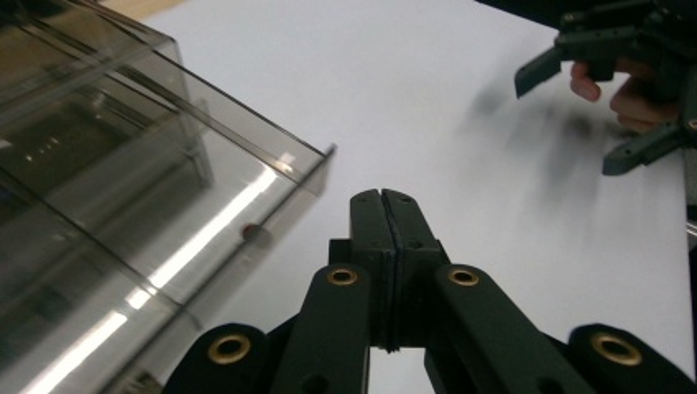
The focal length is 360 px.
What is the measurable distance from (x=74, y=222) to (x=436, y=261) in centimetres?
16.6

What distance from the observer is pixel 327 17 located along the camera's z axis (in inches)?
15.55

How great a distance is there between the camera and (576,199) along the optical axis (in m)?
0.27

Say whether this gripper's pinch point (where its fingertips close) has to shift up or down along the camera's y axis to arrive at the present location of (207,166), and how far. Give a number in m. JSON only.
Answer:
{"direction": "up", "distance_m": 0.027}

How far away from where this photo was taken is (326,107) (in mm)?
304

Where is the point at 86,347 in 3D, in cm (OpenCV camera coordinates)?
(-12.9, 7.4, 17.4)

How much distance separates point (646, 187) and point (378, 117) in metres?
0.23

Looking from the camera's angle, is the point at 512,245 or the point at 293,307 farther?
the point at 512,245

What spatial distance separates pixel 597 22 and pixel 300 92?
0.24m

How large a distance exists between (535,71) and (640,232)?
0.468ft

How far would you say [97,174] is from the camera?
0.523ft

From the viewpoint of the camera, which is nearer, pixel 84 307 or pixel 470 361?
pixel 470 361

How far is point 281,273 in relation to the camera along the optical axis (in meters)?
0.21

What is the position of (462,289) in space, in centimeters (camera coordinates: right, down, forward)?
(2.1, 1.7, 6.6)

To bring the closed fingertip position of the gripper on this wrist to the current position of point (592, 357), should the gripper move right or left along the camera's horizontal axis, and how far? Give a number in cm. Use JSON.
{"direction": "right", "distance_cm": 2.6}

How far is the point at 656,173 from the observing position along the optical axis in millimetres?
302

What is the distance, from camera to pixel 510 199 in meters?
0.27

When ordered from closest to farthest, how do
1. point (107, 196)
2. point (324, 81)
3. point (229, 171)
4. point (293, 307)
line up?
point (107, 196)
point (293, 307)
point (229, 171)
point (324, 81)

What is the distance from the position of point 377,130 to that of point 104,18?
19.1 cm

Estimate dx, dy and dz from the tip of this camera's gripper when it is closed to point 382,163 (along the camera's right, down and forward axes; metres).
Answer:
(0.016, -0.033, 0.159)

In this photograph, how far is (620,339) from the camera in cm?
5.4

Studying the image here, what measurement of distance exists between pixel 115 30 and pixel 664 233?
371 mm

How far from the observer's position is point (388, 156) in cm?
27.7

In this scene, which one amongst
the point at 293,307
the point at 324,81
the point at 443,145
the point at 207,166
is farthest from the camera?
the point at 324,81

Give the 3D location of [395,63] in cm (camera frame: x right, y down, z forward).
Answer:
(4.7, -13.4, 35.6)

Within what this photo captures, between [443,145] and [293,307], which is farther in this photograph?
[443,145]

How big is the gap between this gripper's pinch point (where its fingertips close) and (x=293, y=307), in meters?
0.11
